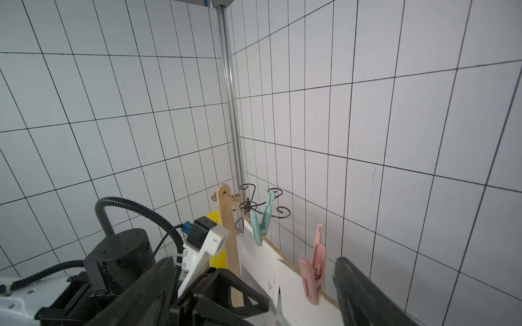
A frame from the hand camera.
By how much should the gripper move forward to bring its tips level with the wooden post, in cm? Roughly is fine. 23
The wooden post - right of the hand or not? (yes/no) No
